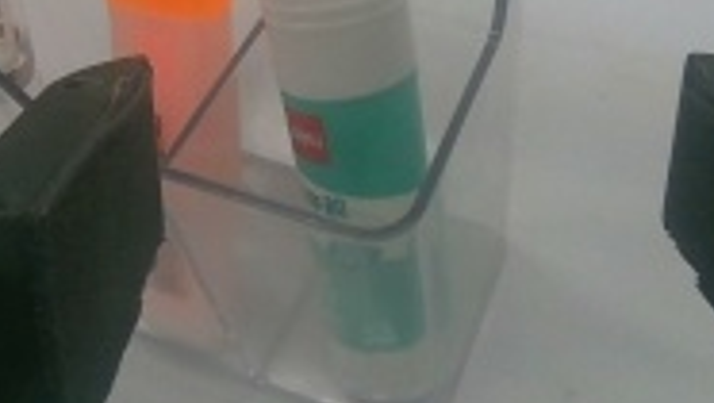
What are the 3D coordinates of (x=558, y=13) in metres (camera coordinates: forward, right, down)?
(0.257, 0.063, -0.059)

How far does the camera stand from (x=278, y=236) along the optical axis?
12.7 centimetres

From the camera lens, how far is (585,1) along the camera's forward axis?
0.847 ft

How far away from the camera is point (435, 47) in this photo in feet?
0.514

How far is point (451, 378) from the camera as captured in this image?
184mm

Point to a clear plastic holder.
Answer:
[389, 381]

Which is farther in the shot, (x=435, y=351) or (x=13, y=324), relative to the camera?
(x=435, y=351)

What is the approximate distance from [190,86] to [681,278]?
0.125m

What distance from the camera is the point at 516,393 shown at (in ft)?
0.628

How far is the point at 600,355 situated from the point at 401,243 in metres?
0.095

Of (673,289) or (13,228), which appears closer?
(13,228)

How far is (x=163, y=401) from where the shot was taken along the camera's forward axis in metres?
0.198

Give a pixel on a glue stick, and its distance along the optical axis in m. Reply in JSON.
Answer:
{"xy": [343, 44], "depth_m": 0.136}

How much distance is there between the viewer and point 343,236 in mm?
118

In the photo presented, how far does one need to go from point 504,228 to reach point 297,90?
7.9cm

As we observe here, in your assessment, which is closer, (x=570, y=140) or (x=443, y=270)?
(x=443, y=270)

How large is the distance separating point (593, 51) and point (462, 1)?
0.110 metres

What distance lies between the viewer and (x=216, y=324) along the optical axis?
178mm

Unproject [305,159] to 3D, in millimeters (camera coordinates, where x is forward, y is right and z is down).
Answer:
(153, -9, -8)
